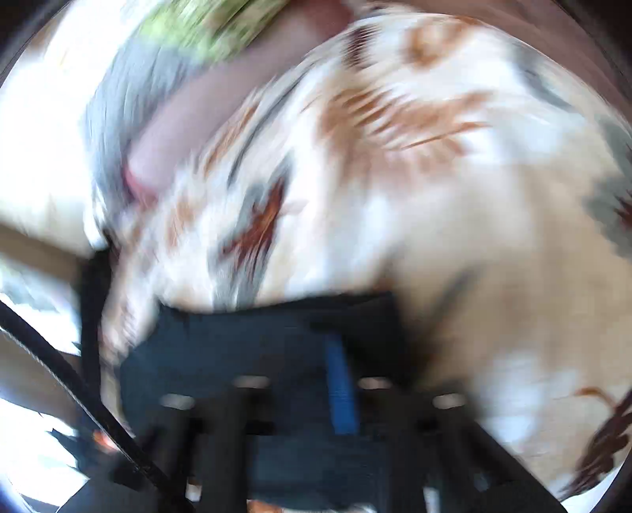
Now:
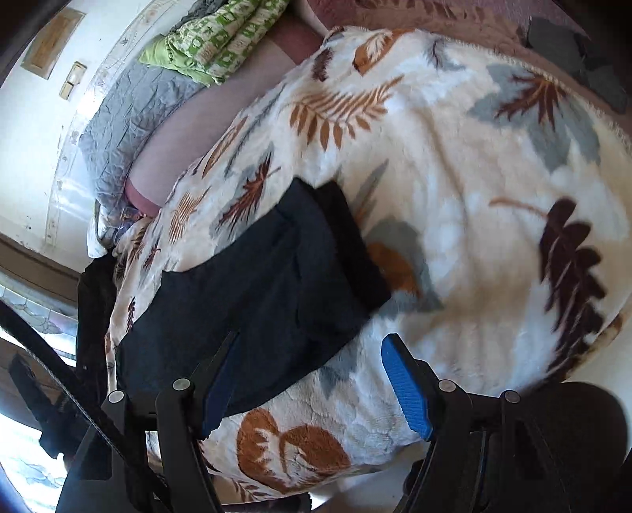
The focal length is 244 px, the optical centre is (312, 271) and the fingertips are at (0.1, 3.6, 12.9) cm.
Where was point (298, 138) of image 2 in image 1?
[331, 161]
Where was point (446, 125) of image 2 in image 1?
[560, 220]
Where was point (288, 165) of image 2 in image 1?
[316, 209]
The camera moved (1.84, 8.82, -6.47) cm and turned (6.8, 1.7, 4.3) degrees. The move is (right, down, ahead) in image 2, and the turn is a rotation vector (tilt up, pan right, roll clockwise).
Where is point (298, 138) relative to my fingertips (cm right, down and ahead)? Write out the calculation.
Same point in image 1: (331, 161)
Lens distortion: too large to triangulate
Depth ≈ 23.8 cm
Right of the camera ≈ -1.6 cm
Down from the camera ≈ -14.6 cm
Offset = (right, down, depth) - fingertips = (-1.6, -14.6, 23.8) - (0.1, 3.6, 12.9) = (-1.7, -18.2, 10.9) cm
Is that point where the fingertips would close? no
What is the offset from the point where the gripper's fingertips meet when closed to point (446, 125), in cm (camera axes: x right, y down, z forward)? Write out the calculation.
Same point in image 1: (560, 220)
Lens distortion: too large to triangulate
Depth ≈ 14.6 cm
Right of the camera ≈ 10.6 cm
Down from the camera ≈ -11.6 cm
Offset = (right, down, depth) - fingertips = (10.6, -11.6, 14.6) - (0.1, 3.6, 12.9) = (10.5, -15.2, 1.7) cm
Is that point where the fingertips would close? no
